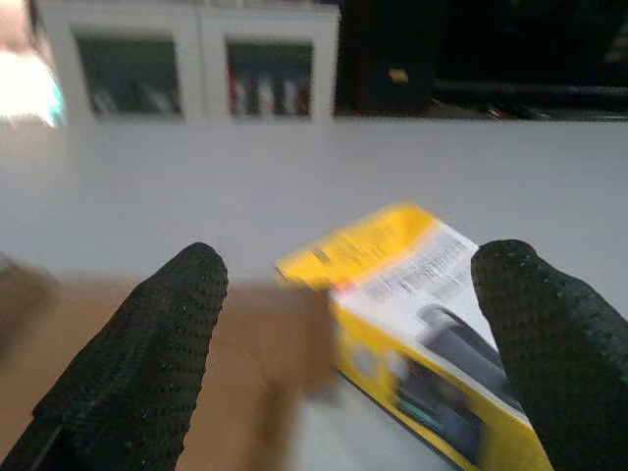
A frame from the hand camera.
Query: What is the distance between the camera and the surface at (284, 377) in cm? No need to be exact. Answer in a sentence.
Result: The distance from the camera to the surface at (284, 377) comes out to 20cm.
Query: What is the distance between the camera and the surface at (336, 392) in cm? No need to be exact. Answer in a sentence.
Result: The distance from the camera to the surface at (336, 392) comes out to 20cm.
Query: What is the distance between the camera and the surface at (544, 307) in cm? No need to be exact. Answer in a sentence.
Result: The distance from the camera to the surface at (544, 307) comes out to 7cm.
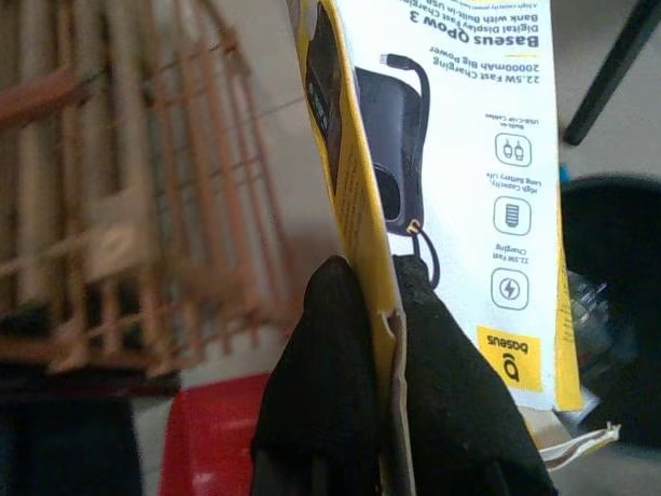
Query: What is the distance between the camera and the surface at (412, 60) in cm? No need to be exact. Answer in a sentence.
Result: The distance from the camera to the surface at (412, 60) comes out to 13cm.
Query: What is the distance between the camera and the surface at (291, 363) in cm? No need to be exact. Answer in a sentence.
Result: The distance from the camera to the surface at (291, 363) comes out to 6cm.
Query: What is the distance between the camera and the surface at (386, 50) in cm? No need to be exact. Answer in a sentence.
Result: The distance from the camera to the surface at (386, 50) comes out to 12cm.
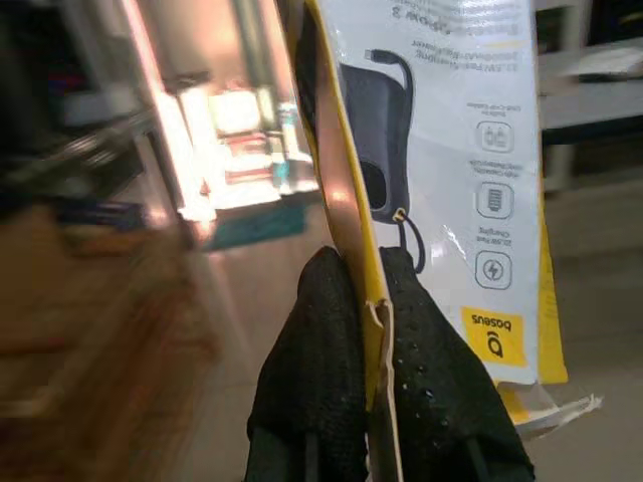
Query: What is the distance between the camera and the surface at (450, 188) in cm? No need to be exact. Answer in a sentence.
Result: The distance from the camera to the surface at (450, 188) comes out to 13cm.
Query: What is the distance between the camera and the surface at (416, 191) in cm? No need to be exact. Answer in a sentence.
Result: The distance from the camera to the surface at (416, 191) comes out to 13cm.
Query: What is the distance between the camera and the surface at (340, 255) in cm? No need to be exact. Answer in a sentence.
Result: The distance from the camera to the surface at (340, 255) comes out to 10cm.
